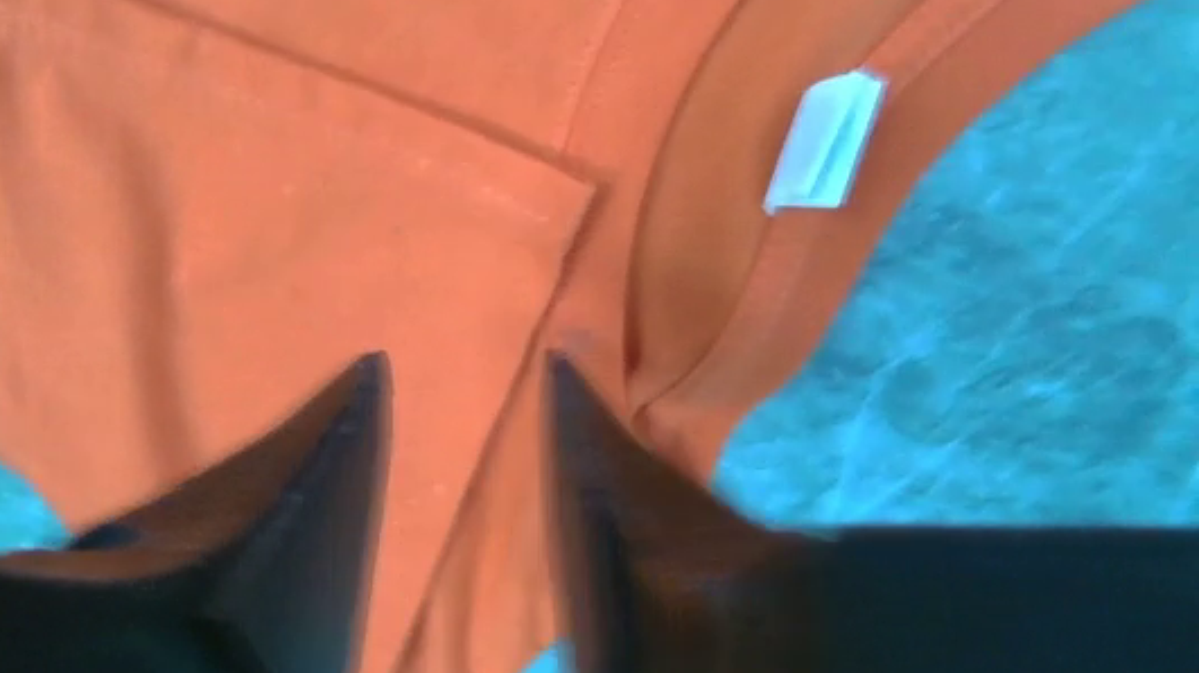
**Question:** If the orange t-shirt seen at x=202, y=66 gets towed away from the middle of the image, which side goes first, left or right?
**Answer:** Left.

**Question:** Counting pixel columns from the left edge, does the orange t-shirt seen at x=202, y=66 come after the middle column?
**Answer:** No.

